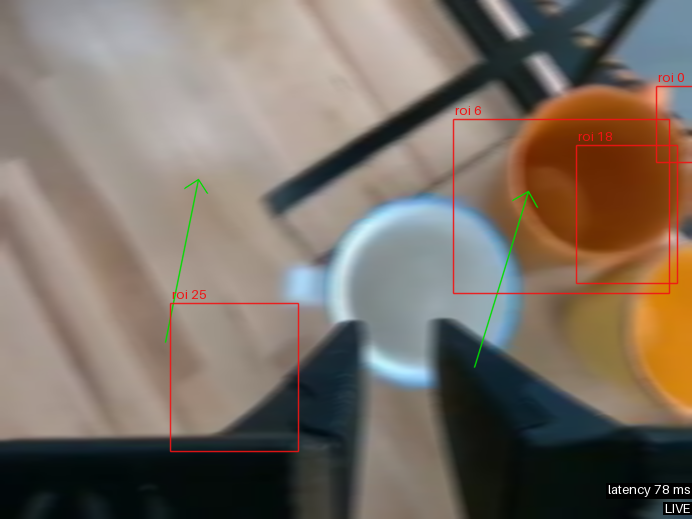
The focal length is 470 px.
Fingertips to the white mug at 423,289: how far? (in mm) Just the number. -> 130
